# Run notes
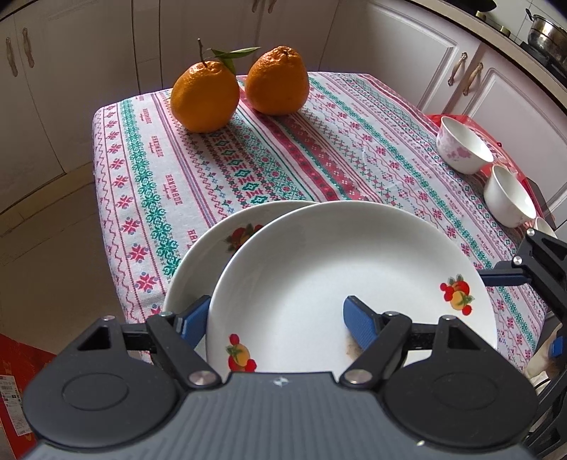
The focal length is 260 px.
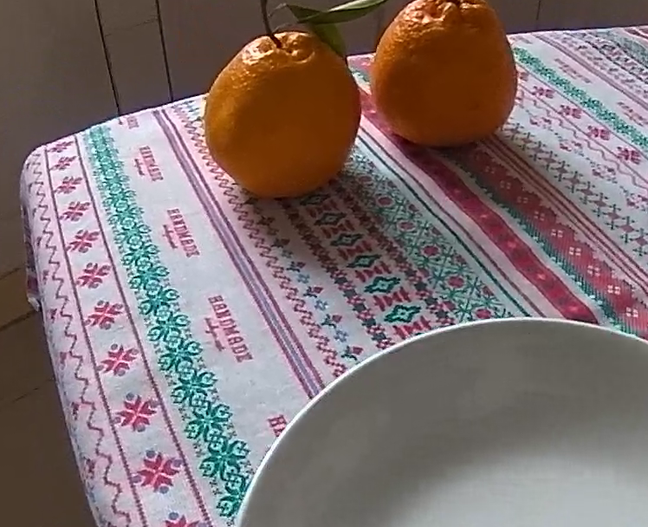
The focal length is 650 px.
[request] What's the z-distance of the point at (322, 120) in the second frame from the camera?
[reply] Roughly 30.5 centimeters from the viewpoint.
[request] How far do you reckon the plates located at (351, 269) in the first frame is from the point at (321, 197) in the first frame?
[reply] Just about 10.9 centimeters.
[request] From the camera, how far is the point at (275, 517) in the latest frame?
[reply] The camera is 15.4 centimeters from the point at (275, 517) in the latest frame.
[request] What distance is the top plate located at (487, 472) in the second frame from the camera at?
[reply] Roughly 18.3 centimeters.
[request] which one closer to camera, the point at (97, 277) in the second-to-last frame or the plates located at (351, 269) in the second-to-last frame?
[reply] The plates located at (351, 269) in the second-to-last frame, I think.
